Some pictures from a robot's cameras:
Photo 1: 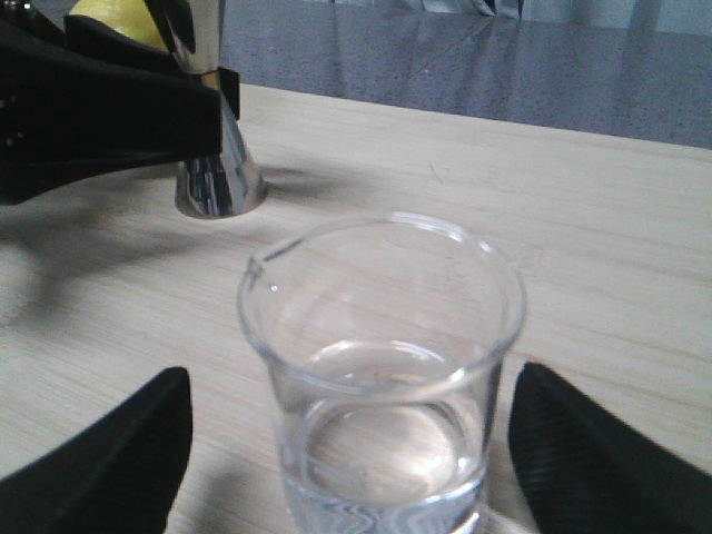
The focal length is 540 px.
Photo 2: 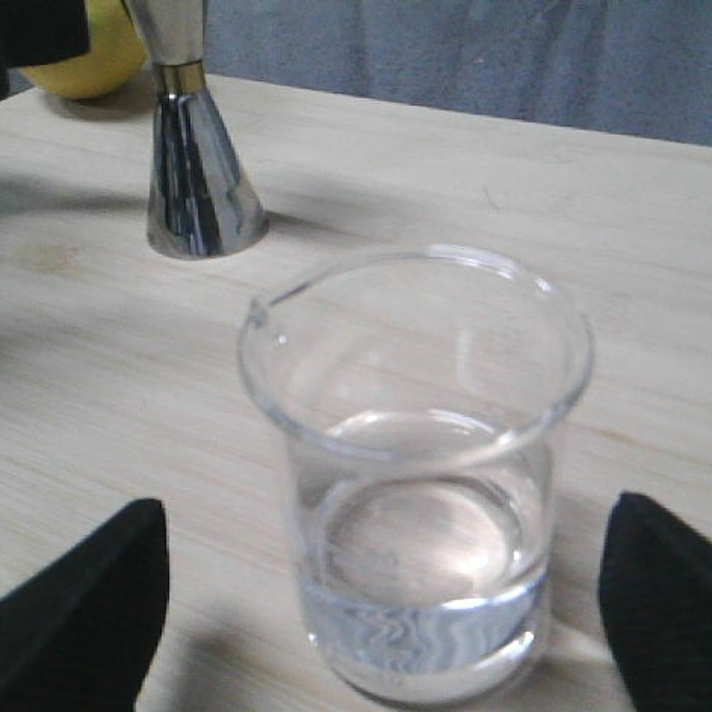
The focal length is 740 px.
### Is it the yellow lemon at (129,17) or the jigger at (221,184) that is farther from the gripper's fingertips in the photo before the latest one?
the yellow lemon

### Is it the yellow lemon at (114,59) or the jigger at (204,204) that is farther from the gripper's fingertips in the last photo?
the yellow lemon

